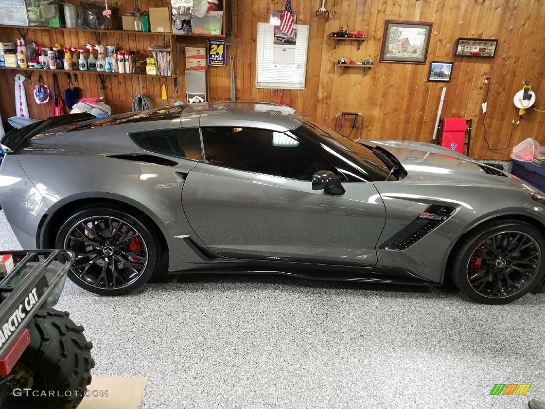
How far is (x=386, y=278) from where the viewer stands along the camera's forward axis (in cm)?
229

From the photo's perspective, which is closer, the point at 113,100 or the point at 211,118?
the point at 211,118

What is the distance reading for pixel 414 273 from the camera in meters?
2.25

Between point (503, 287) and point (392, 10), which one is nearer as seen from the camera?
point (503, 287)

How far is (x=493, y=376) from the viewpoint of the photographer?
1.87m

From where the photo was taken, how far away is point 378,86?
5270mm

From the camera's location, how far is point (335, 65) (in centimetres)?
512

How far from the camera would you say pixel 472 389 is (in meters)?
1.79

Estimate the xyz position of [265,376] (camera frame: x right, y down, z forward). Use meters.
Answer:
(-0.03, 0.84, 1.81)

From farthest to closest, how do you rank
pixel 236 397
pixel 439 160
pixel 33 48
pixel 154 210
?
pixel 33 48 > pixel 439 160 > pixel 154 210 > pixel 236 397

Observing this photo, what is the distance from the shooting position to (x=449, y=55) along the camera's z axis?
17.0 feet

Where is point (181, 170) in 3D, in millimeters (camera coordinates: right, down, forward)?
(-526, -199, 2148)

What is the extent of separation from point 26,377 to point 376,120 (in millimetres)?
5149

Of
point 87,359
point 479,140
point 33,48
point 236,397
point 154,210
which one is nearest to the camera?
point 87,359

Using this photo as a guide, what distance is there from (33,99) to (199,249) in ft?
14.7

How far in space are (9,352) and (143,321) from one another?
1.18m

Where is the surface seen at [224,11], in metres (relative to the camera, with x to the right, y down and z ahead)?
(-0.58, -2.32, 4.46)

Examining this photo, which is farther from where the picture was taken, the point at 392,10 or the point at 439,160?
the point at 392,10

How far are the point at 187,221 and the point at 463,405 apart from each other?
1.68m

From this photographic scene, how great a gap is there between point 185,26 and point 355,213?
362 centimetres

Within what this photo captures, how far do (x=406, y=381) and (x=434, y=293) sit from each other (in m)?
0.83

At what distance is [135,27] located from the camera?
15.0 ft

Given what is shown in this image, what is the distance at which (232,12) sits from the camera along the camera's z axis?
4820mm
